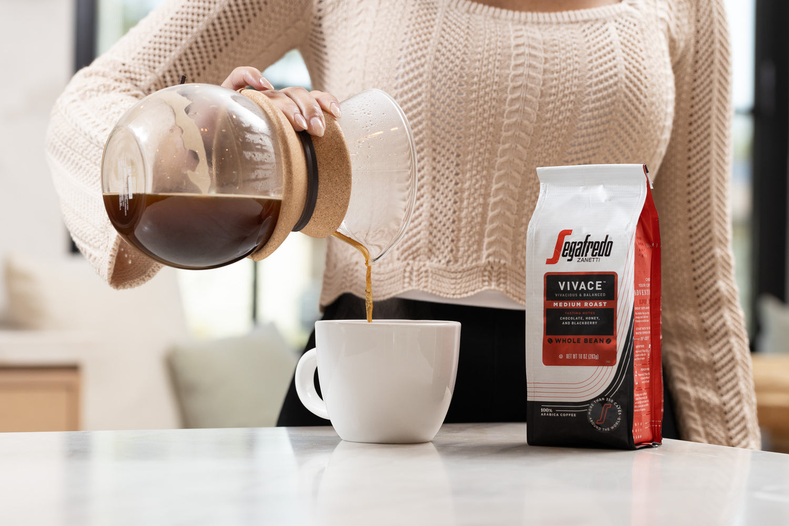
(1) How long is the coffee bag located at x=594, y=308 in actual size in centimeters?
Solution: 22.5 centimetres
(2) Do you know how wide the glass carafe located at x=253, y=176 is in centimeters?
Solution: 12.4 centimetres
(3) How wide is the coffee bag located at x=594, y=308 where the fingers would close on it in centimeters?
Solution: 10.6 centimetres
